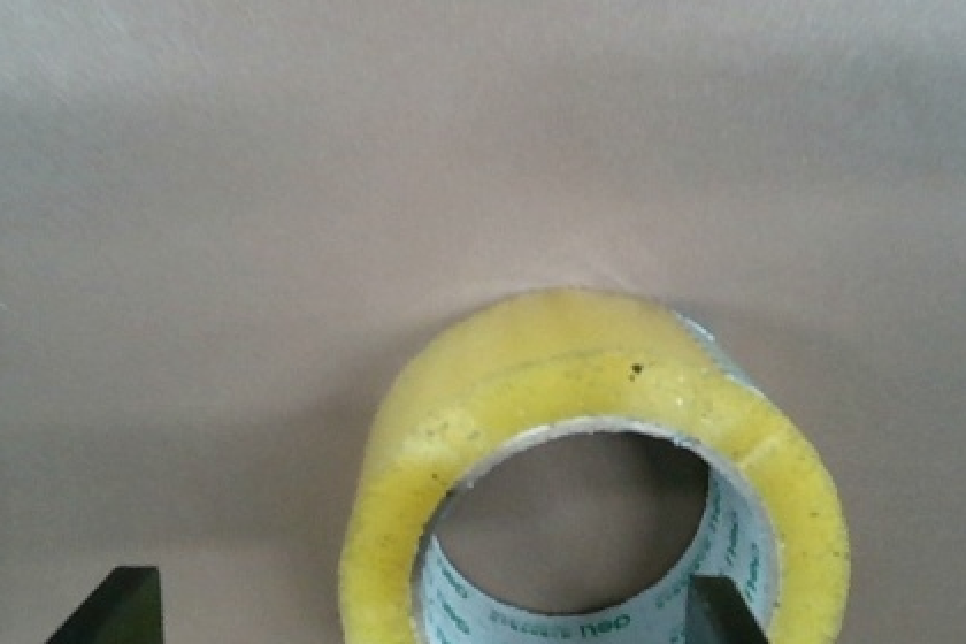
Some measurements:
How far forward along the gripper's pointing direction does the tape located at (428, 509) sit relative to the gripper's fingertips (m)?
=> 0.015
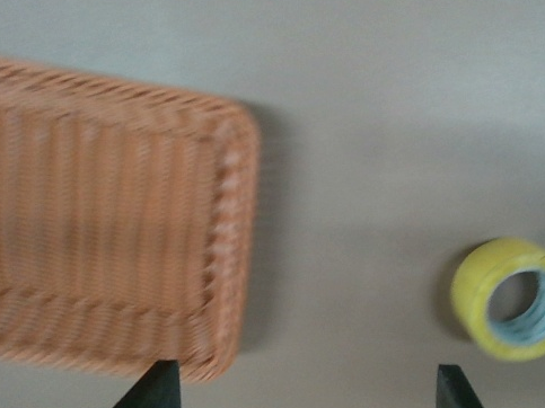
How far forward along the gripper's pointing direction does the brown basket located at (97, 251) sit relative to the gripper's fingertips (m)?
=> 0.243
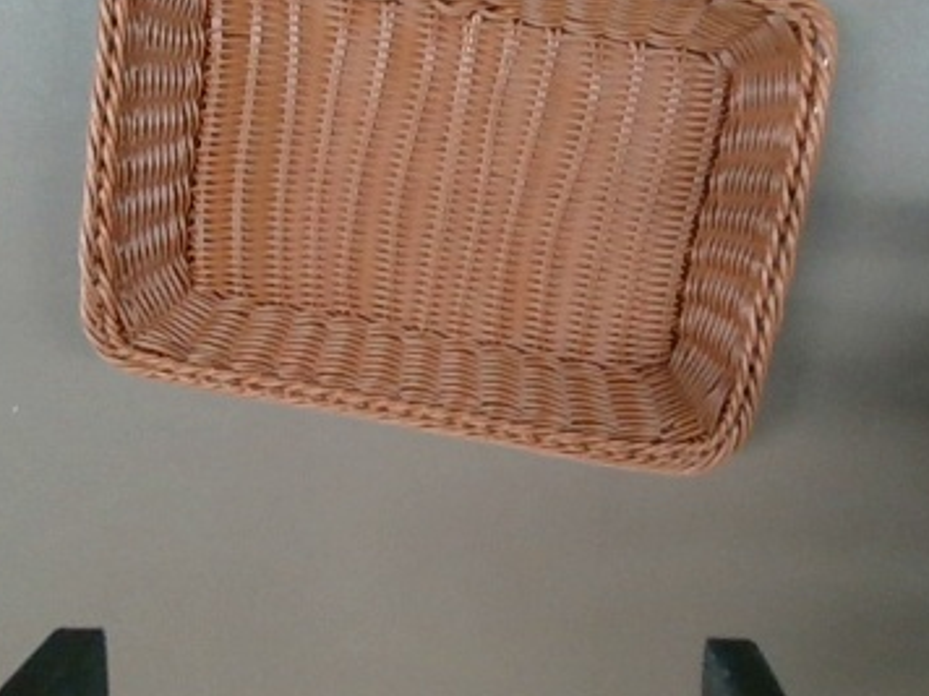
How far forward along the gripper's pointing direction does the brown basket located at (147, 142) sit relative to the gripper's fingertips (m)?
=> 0.362
